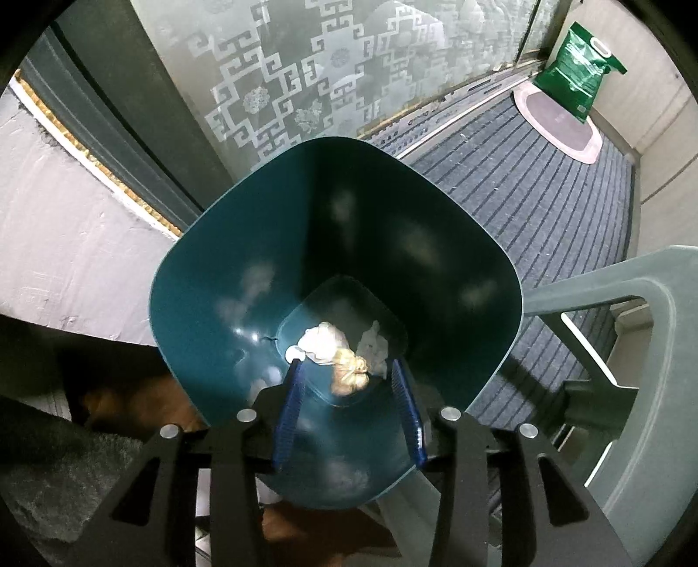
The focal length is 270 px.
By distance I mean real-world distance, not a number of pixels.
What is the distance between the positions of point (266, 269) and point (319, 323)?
6.08 inches

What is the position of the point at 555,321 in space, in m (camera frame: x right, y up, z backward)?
(0.279, -0.037, -0.280)

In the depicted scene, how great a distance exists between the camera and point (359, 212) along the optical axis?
0.264 meters

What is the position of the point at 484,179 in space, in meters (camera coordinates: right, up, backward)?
(0.305, 0.257, -0.507)

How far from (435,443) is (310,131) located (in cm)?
33.8

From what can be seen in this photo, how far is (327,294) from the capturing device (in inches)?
17.45

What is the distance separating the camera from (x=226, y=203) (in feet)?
0.604

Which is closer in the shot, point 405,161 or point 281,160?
point 281,160

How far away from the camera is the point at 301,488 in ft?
0.463

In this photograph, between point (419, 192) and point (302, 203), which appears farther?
point (302, 203)

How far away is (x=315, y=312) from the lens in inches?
17.15

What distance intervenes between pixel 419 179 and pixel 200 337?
0.739 ft

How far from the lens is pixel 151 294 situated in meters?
0.157

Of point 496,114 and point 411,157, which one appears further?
point 496,114

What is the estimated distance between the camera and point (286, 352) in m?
0.417

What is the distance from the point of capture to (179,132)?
161mm

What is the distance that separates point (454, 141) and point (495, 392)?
562 mm
